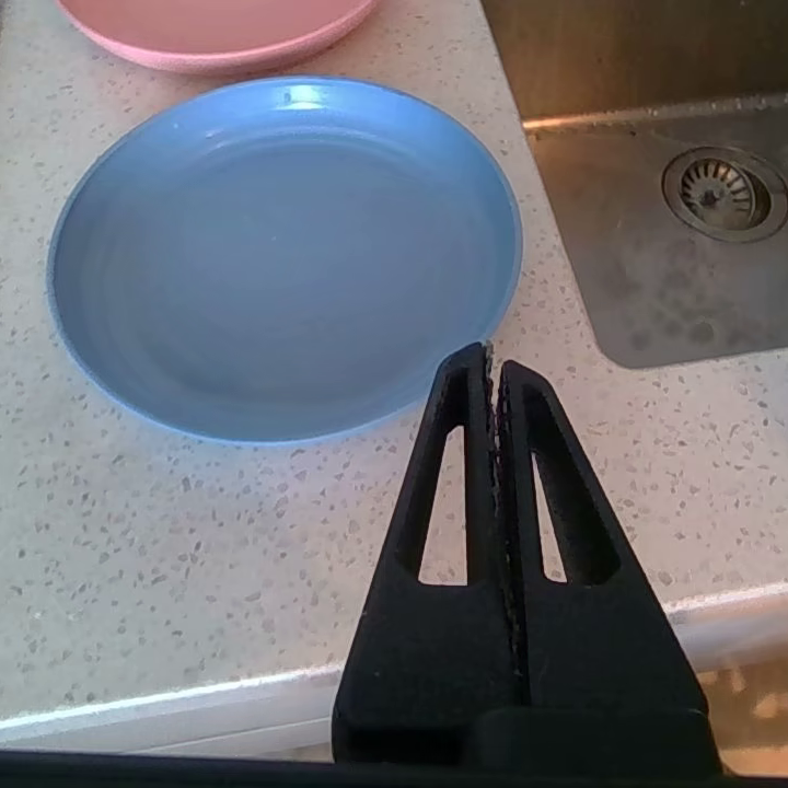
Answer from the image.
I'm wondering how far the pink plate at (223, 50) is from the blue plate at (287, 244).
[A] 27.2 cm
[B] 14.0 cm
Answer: B
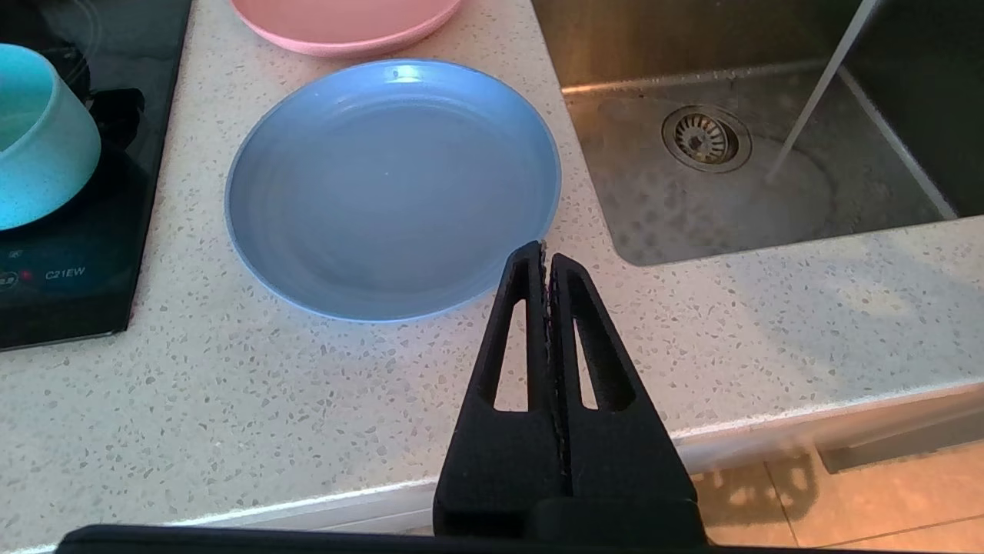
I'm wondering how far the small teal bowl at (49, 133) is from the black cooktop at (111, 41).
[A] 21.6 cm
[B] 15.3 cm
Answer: B
